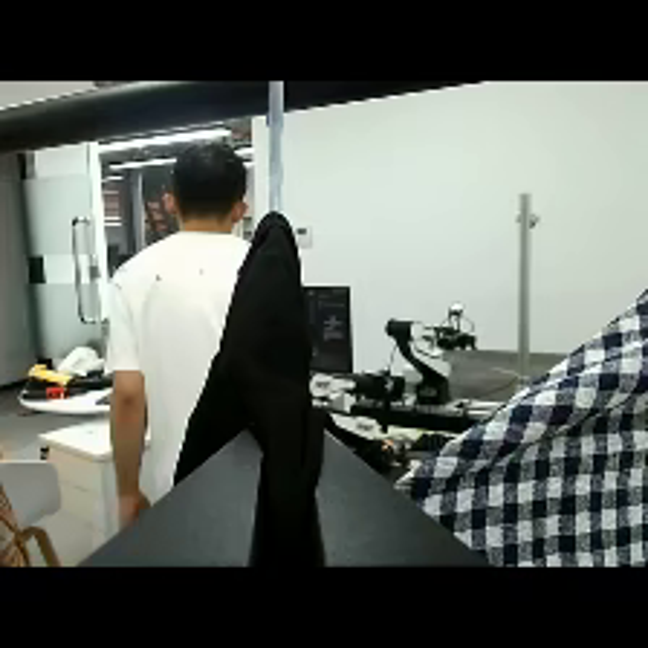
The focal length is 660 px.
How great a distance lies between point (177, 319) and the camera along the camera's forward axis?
119.7cm

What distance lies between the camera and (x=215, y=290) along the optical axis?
120.5 cm

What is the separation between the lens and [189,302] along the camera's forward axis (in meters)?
1.194

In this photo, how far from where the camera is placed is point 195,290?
1199mm

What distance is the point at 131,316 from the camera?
4.011 ft
